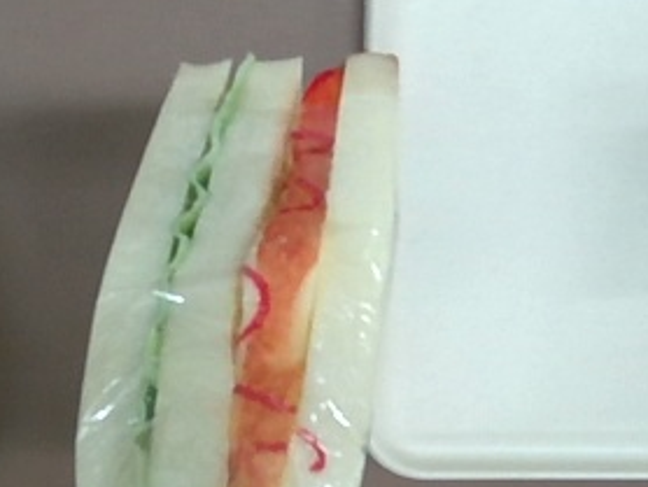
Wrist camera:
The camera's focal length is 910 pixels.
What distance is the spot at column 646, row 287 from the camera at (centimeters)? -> Roughly 41.7 centimeters.
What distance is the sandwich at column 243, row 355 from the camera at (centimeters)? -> Roughly 13.9 centimeters.
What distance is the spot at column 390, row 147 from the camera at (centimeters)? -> Roughly 16.8 centimeters.
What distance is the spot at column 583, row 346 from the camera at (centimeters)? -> Roughly 42.4 centimeters.
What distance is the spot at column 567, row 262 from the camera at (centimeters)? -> Roughly 41.3 centimeters.
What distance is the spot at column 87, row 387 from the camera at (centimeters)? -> Roughly 14.2 centimeters.
